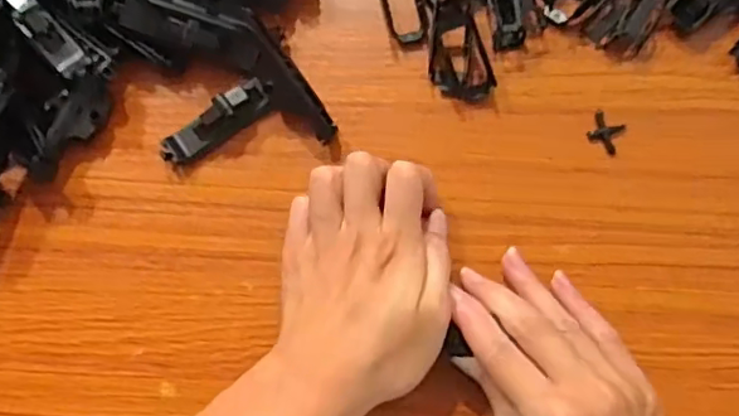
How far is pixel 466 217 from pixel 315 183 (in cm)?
8.1

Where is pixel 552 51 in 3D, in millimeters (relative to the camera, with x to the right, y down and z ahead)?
(101, -86, 395)

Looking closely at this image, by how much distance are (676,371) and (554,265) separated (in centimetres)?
7.7

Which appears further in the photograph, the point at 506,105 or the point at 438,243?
the point at 506,105

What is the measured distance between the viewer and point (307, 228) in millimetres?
355

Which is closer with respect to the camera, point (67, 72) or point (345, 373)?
point (345, 373)

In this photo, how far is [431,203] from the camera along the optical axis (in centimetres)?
36.3

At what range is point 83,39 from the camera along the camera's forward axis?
383 mm

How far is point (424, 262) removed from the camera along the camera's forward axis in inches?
13.27

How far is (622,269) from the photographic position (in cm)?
36.5

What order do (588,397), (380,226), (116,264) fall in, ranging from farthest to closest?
(116,264) → (380,226) → (588,397)

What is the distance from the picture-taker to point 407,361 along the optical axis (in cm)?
32.0

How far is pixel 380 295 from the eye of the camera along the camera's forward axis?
0.321 meters

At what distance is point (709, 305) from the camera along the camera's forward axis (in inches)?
14.05

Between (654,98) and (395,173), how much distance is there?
15.3 cm

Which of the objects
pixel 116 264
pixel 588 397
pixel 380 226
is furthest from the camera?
pixel 116 264

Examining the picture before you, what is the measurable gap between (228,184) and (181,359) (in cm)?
9.2

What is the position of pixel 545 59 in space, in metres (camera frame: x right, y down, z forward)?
(0.097, -0.081, 0.394)

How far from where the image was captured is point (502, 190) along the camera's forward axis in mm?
378

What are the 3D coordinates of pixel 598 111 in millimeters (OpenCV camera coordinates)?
(122, -51, 382)

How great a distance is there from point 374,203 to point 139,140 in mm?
140

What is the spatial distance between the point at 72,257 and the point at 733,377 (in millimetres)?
334
